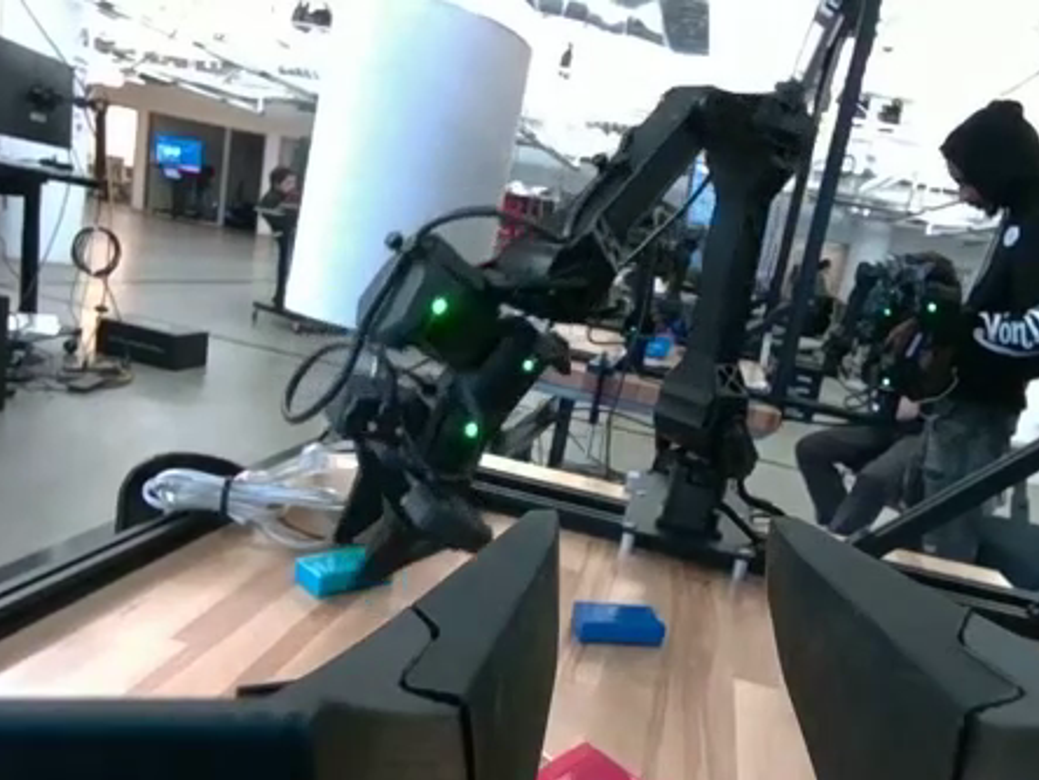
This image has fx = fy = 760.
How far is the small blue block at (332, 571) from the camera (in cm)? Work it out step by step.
True span ≈ 4.4 cm
Edges: (298, 580), (362, 565)
Span in pixels = √((362 - 298)² + (580 - 565)²) = 66 px
Depth = focal length · true span / span in pixels = 760 · 4.4 / 66 = 50.7 cm
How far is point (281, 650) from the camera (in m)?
0.456
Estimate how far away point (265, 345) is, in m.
4.821
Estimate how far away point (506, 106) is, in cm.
57.9
